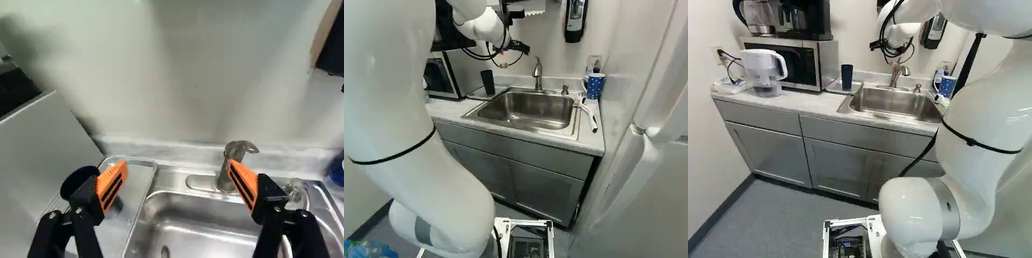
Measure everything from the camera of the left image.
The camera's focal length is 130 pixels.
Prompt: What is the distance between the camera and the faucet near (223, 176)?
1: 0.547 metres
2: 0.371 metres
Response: 2

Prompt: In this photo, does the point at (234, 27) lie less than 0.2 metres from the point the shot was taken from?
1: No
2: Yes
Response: 1

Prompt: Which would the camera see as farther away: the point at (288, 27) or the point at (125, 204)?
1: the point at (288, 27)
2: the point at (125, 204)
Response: 2

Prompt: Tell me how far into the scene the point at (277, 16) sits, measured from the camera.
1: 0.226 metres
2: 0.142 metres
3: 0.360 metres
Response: 1

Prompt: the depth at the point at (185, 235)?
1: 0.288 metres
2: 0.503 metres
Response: 2

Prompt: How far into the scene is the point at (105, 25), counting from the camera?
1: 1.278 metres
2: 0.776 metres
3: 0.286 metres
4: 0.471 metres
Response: 3

